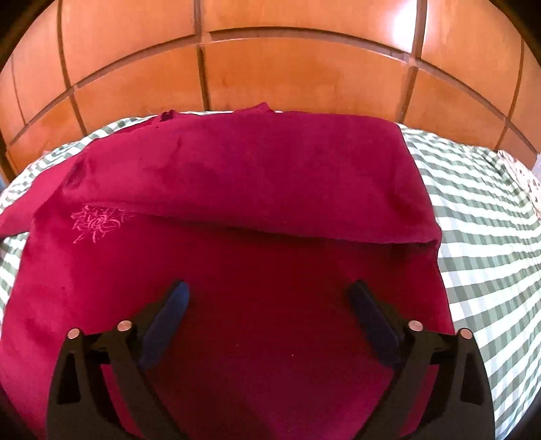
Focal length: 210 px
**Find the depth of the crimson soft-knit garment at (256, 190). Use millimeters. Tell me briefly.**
Depth: 133 millimetres.

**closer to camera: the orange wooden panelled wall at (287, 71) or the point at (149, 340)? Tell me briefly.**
Looks like the point at (149, 340).

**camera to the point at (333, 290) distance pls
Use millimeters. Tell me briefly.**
Around 107 millimetres.

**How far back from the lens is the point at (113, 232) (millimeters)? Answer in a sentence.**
I'd estimate 125 millimetres.

